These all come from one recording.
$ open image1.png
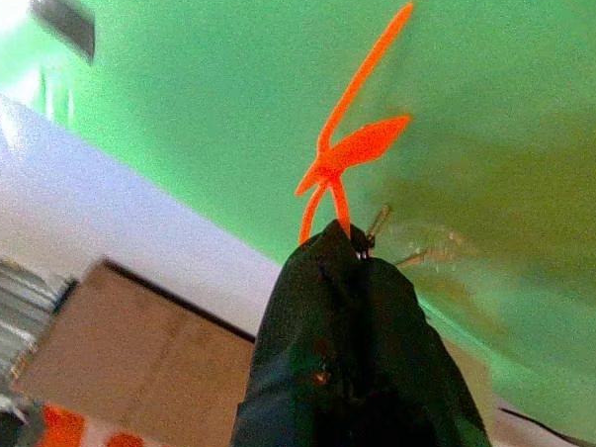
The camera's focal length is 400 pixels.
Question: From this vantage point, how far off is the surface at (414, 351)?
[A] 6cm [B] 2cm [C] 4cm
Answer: [A] 6cm

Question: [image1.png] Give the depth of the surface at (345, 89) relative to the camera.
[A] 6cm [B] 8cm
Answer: [B] 8cm

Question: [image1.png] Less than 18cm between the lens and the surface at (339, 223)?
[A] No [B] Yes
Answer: [B] Yes

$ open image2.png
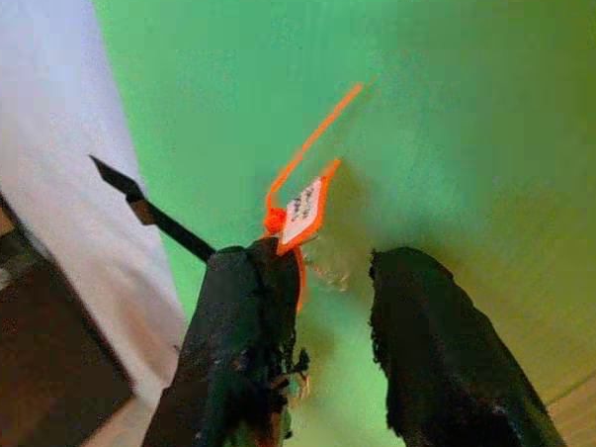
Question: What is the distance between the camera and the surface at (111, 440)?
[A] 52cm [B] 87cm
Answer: [B] 87cm

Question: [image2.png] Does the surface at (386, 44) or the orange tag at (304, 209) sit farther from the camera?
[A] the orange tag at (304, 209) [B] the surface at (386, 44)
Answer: [A] the orange tag at (304, 209)

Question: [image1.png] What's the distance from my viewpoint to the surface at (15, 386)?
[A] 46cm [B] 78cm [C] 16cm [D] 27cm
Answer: [A] 46cm

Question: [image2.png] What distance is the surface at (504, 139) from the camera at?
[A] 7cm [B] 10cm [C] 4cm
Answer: [A] 7cm

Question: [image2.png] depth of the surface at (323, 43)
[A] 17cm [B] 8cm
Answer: [B] 8cm

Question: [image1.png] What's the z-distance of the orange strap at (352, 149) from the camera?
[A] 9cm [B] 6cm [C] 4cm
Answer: [A] 9cm

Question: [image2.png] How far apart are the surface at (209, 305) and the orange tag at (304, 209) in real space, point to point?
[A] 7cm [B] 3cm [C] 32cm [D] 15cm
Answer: [B] 3cm

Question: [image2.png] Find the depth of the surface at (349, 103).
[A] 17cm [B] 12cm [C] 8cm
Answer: [C] 8cm

